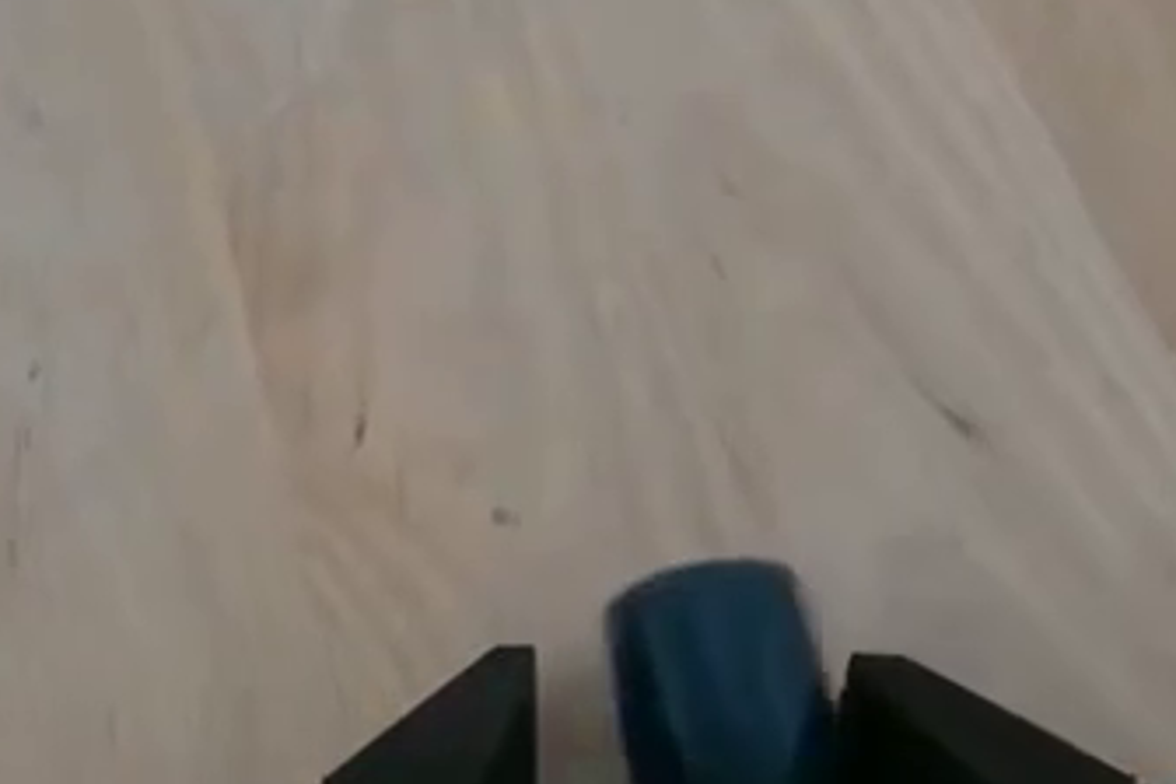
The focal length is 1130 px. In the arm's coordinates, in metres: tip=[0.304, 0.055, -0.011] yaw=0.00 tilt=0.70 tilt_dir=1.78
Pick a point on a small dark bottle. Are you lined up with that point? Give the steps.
Small dark bottle: pixel (719, 719)
Going straight down, the gripper lands at: (686, 686)
Error right in the image ≈ 0.004 m
Error up in the image ≈ -0.006 m
Image right, in the arm's axes = (cos(yaw), sin(yaw)) = (cos(0.00), sin(0.00)) = (1.000, 0.000)
Image up, in the arm's axes = (-sin(yaw), cos(yaw)) = (0.000, 1.000)
Move = error right * image right + error up * image up = 0.004 * (1.000, 0.000) + (-0.006) * (0.000, 1.000) = (0.004, -0.006) m
Target = tip + move = (0.304, 0.055) + (0.004, -0.006) = (0.308, 0.049) m
Length of the move = sqrt(0.004^2 + (-0.006)^2) = 0.007 m
Lined up (within 0.02 m)? 0.007 < 0.02, so yes
